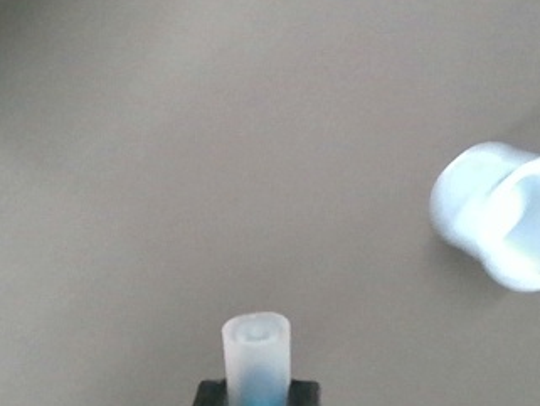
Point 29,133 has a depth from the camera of 0.463 m.
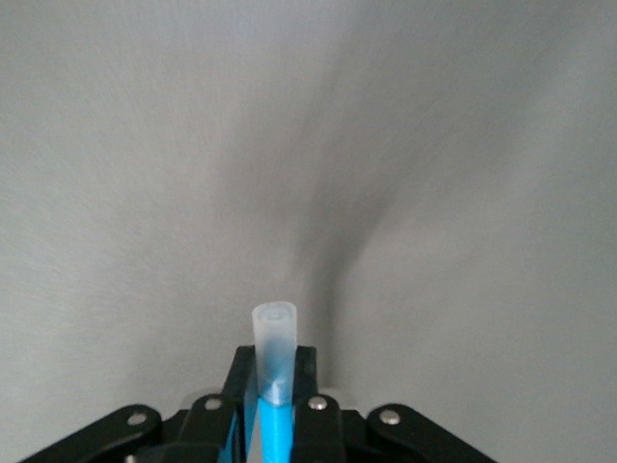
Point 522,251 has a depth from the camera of 0.237 m.
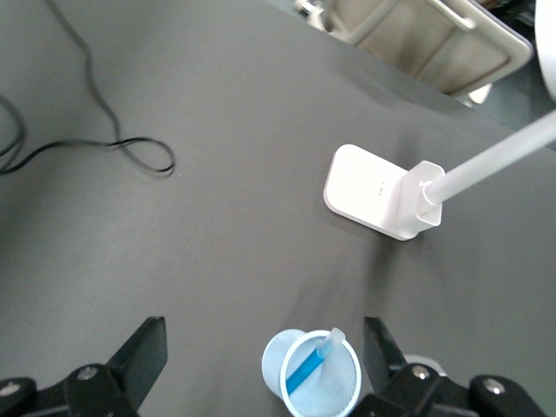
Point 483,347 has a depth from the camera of 0.526 m.
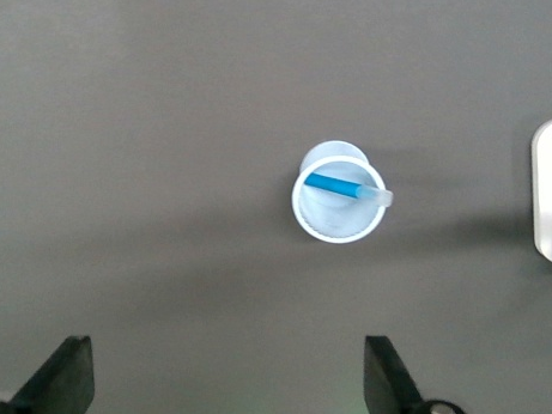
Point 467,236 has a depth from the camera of 0.567 m.
